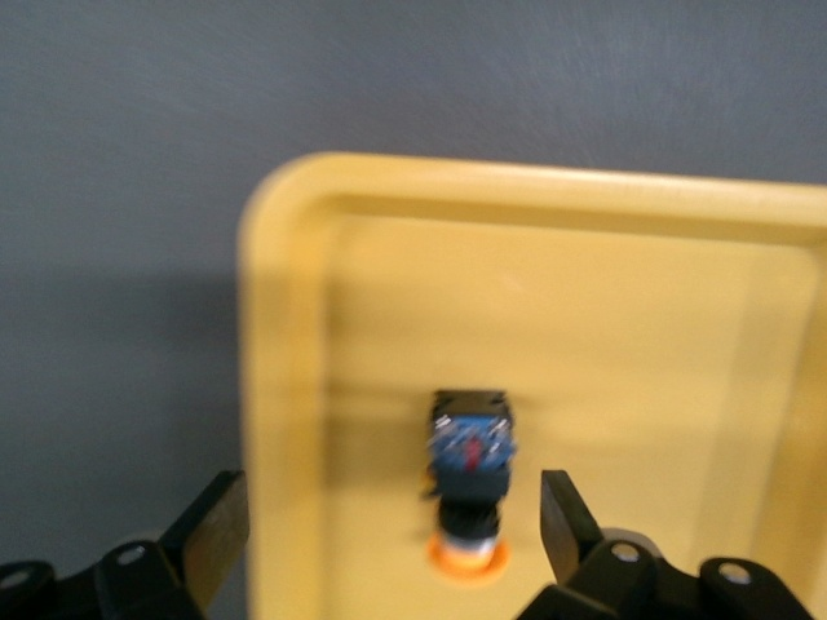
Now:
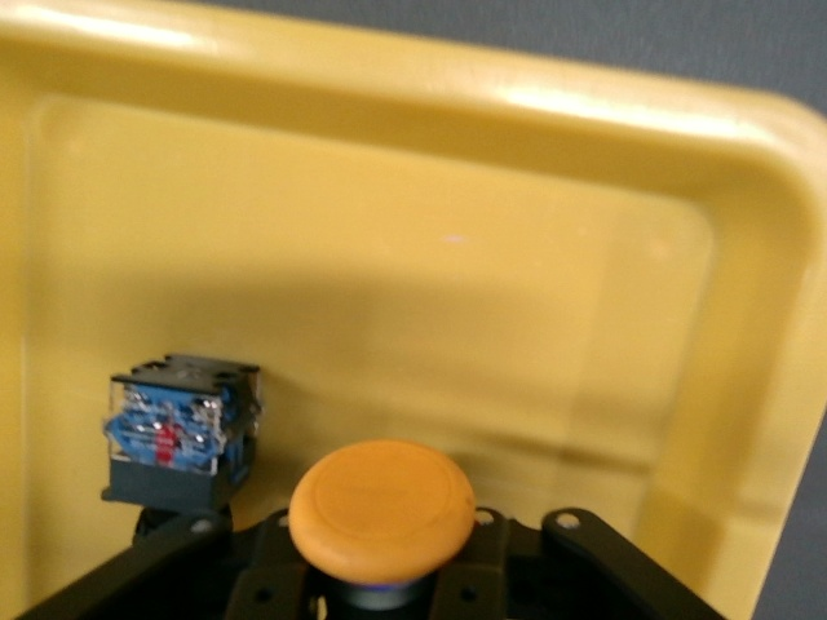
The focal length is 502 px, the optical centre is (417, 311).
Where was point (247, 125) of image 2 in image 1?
[489, 223]
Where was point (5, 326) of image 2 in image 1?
[314, 384]
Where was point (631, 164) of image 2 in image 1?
[769, 230]
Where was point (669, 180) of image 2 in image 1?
[792, 236]
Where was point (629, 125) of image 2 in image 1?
[781, 214]
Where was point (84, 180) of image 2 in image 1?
[365, 272]
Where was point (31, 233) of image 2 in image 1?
[327, 314]
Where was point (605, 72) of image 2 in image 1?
[766, 183]
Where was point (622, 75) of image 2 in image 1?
[777, 184]
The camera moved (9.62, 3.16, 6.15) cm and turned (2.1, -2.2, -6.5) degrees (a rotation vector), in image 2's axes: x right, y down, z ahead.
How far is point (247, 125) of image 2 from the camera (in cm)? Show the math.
Same point in image 1: (489, 223)
Lens distortion: small
Without the rotation = (489, 223) rotated by (-2.1, 2.2, 6.5) degrees = (517, 251)
Disparity in x = 517 − 247 = 270 px
Pixels from centre = 517 − 417 = 100 px
Depth = (focal length × move right − pixels from centre × move ahead) / disparity = (502 × 9.62 − 100 × 6.15) / 270 = (4829.24 − 615) / 270 = 4214.24 / 270 = 15.6 cm
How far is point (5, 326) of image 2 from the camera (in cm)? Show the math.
Same point in image 1: (314, 384)
Lens distortion: small
Without the rotation = (314, 384) rotated by (-2.1, 2.2, 6.5) degrees = (325, 391)
Disparity in x = 325 − 5 = 320 px
Pixels from centre = 325 − 417 = -92 px
Depth = (focal length × move right − pixels from centre × move ahead) / disparity = (502 × 9.62 − (-92) × 6.15) / 320 = (4829.24 − (-565.8)) / 320 = 5395.04 / 320 = 16.9 cm
